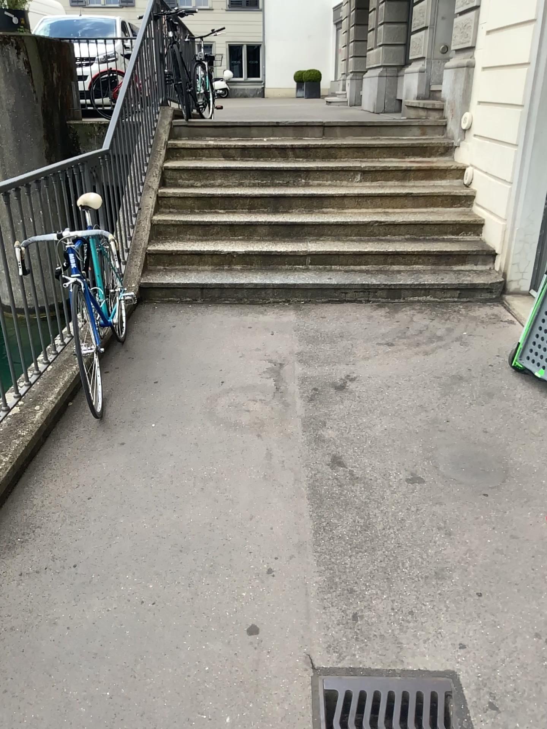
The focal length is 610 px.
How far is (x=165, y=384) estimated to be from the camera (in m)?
3.43

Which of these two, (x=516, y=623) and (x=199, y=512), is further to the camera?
(x=199, y=512)

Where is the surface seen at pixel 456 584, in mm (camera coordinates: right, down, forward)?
(622, 770, 2053)

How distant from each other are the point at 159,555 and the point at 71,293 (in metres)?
1.51

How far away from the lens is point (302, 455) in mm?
2770

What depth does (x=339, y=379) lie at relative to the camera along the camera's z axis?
11.4 ft

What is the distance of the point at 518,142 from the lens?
4.38 metres

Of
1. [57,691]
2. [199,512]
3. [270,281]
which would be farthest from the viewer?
[270,281]

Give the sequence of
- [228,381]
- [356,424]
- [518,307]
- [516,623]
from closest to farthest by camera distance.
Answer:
1. [516,623]
2. [356,424]
3. [228,381]
4. [518,307]

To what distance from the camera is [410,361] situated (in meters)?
3.67

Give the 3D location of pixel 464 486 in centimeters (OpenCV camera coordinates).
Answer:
(80, 55, 254)

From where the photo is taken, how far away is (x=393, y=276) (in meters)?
4.90

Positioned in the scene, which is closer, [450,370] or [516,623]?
[516,623]

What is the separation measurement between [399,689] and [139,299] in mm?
3646

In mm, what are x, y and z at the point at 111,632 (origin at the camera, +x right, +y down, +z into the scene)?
(-498, 851, 1871)

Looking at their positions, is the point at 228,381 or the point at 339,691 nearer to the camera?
the point at 339,691

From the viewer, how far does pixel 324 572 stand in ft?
6.92

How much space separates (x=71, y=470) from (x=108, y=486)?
8.8 inches

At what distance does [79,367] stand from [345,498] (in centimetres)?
164

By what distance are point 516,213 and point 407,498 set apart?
2.87 meters

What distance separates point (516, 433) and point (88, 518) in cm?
198

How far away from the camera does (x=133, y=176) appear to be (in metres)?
4.66

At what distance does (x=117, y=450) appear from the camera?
2795mm
